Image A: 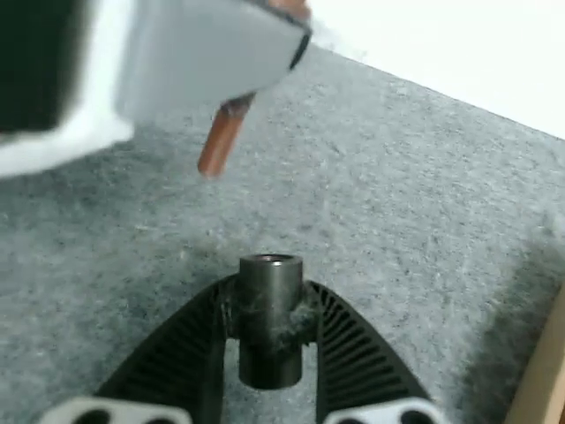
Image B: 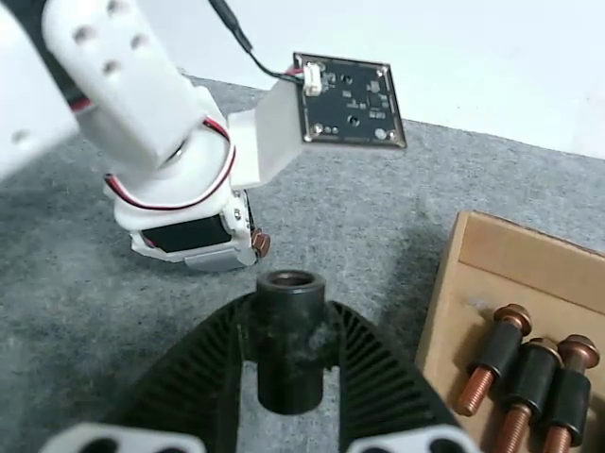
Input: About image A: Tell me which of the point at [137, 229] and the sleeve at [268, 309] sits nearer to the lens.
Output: the sleeve at [268, 309]
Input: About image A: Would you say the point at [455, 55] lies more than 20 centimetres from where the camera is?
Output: yes
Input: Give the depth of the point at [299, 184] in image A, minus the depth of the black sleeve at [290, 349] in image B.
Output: 17.8 centimetres
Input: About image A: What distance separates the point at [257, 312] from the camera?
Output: around 10.7 centimetres
